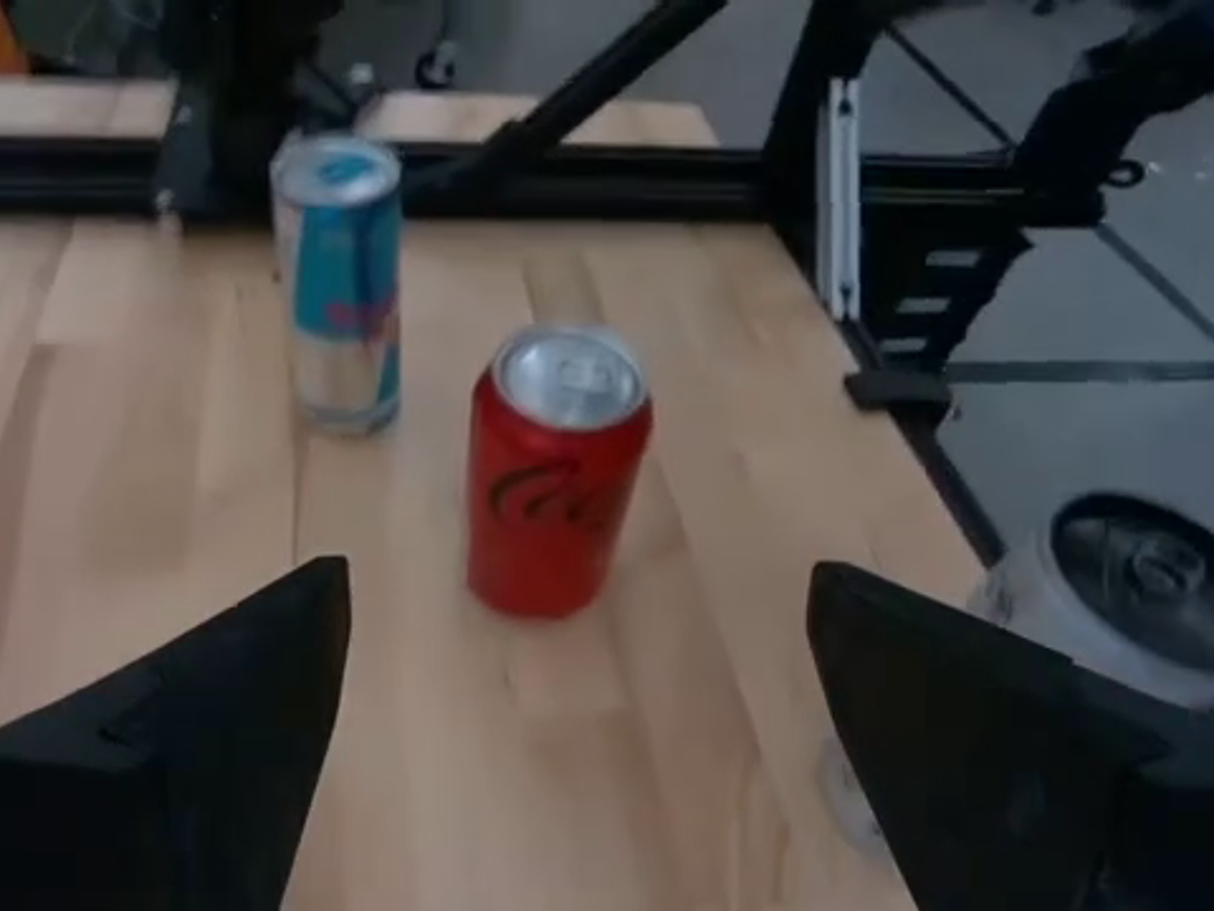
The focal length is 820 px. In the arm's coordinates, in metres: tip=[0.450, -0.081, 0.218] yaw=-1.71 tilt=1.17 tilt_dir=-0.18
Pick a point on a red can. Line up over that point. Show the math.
Red can: pixel (560, 469)
Going straight down, the gripper lands: below the picture
Offset right in the picture: about 0.010 m
Offset up in the picture: about 0.135 m
Picture right, in the arm's axes = (cos(yaw), sin(yaw)) = (cos(-1.71), sin(-1.71)) = (-0.139, -0.990)
Picture up, in the arm's axes = (-sin(yaw), cos(yaw)) = (0.990, -0.139)
Move = offset right * picture right + offset up * picture up = 0.010 * (-0.139, -0.990) + 0.135 * (0.990, -0.139) = (0.132, -0.029) m
Goal = tip + move = (0.450, -0.081) + (0.132, -0.029) = (0.582, -0.110) m
Length of the move = sqrt(0.132^2 + (-0.029)^2) = 0.135 m
Lined up to begin with (within 0.02 m)? 0.135 >= 0.02, so no
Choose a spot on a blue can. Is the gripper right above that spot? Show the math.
Blue can: pixel (335, 279)
Going straight down, the gripper lands: below the picture
Offset right in the picture: about -0.083 m
Offset up in the picture: about 0.239 m
Picture right, in the arm's axes = (cos(yaw), sin(yaw)) = (cos(-1.71), sin(-1.71)) = (-0.139, -0.990)
Picture up, in the arm's axes = (-sin(yaw), cos(yaw)) = (0.990, -0.139)
Move = offset right * picture right + offset up * picture up = -0.083 * (-0.139, -0.990) + 0.239 * (0.990, -0.139) = (0.248, 0.049) m
Goal = tip + move = (0.450, -0.081) + (0.248, 0.049) = (0.698, -0.032) m
Length of the move = sqrt(0.248^2 + 0.049^2) = 0.253 m
Lined up (within 0.02 m)? 0.253 >= 0.02, so no
